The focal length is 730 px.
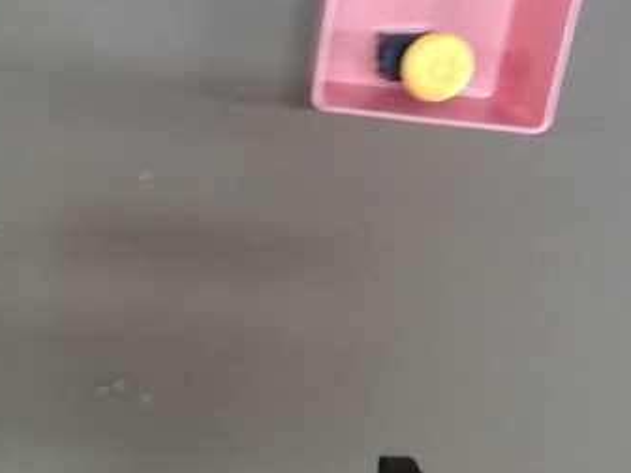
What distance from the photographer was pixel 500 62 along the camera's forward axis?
0.508m

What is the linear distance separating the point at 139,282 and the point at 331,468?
22.4cm

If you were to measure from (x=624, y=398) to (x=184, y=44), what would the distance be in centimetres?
44.7

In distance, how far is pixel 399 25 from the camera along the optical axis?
48.9 centimetres

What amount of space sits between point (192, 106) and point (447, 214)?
20.0 centimetres

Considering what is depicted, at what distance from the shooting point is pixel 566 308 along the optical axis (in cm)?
58.5

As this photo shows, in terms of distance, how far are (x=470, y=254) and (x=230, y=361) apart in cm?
19.6

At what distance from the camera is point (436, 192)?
0.535 m

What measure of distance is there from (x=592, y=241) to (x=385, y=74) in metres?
0.210

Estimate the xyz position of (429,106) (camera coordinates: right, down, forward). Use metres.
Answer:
(0.071, -0.084, 0.476)

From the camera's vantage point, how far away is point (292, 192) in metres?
0.517

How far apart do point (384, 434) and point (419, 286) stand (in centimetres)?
13.0

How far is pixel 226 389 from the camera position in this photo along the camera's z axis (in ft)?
1.846

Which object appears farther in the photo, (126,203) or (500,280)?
(500,280)

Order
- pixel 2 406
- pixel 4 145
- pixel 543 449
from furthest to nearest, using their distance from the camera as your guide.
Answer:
pixel 543 449 > pixel 2 406 > pixel 4 145

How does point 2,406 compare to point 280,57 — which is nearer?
point 280,57

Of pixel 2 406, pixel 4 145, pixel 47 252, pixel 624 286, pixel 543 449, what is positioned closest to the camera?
pixel 4 145

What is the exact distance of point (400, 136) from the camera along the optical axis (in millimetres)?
516

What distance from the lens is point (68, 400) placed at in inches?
21.43

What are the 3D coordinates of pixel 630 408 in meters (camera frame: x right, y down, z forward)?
(0.251, 0.138, 0.628)

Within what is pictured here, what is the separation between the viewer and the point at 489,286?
0.568 metres

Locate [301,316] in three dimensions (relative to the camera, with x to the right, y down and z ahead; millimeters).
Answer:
(-12, 59, 551)

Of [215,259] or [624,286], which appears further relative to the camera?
[624,286]
